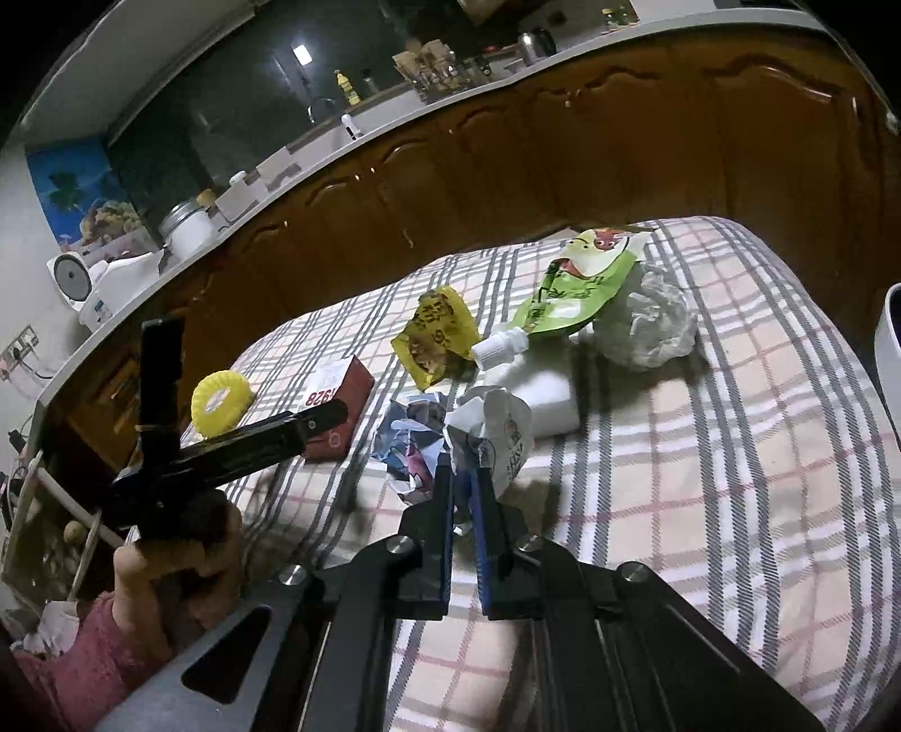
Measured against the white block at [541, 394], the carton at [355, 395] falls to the left in the image.
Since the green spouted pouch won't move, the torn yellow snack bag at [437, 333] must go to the right in the image to meet it.
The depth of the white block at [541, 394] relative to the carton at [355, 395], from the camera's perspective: closer.
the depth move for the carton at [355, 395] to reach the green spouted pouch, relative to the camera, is closer
